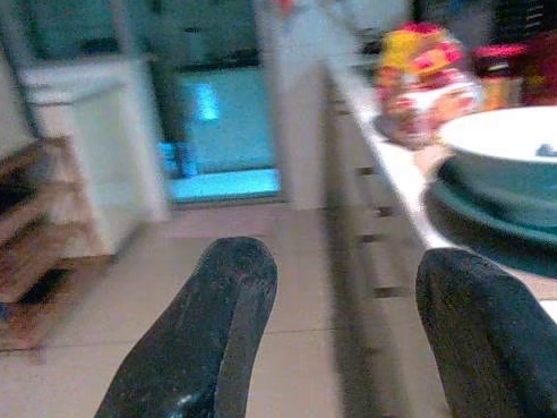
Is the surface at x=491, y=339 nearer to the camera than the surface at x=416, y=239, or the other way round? The surface at x=491, y=339
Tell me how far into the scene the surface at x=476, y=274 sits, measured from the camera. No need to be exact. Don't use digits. Eight centimetres
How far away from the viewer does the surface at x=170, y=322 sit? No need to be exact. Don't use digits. Seven centimetres
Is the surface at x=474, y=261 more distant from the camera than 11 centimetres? Nope
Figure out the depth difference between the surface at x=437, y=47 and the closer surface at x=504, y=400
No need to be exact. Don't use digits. Forty-nine centimetres
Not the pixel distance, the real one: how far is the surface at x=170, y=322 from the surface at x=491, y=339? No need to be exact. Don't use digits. Five centimetres
